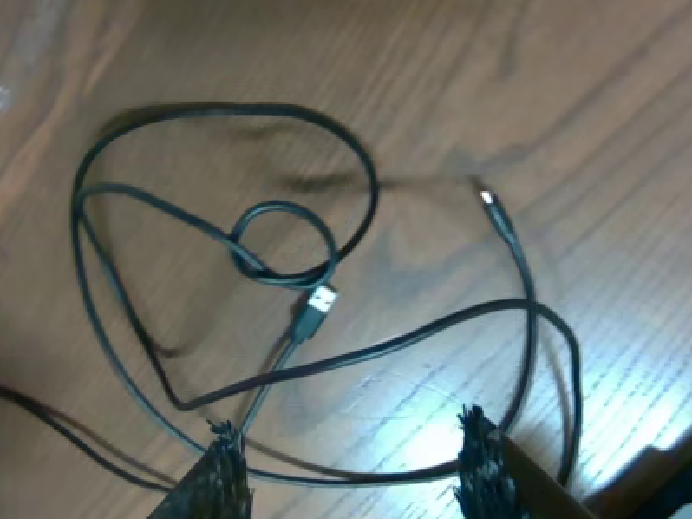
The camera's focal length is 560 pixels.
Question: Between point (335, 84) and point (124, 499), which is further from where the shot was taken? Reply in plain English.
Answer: The more distant is point (124, 499).

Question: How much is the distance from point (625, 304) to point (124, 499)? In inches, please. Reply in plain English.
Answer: That's roughly 12.7 in.

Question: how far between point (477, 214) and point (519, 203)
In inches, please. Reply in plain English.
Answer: Approximately 0.9 in.

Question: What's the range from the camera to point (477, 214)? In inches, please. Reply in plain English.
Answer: It's about 11.8 in away.

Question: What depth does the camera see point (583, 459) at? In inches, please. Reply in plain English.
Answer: 12.2 in from the camera.

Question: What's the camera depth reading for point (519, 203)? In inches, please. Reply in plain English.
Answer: Roughly 11.7 in.

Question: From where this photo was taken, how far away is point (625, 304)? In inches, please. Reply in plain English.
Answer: 11.6 in, roughly.

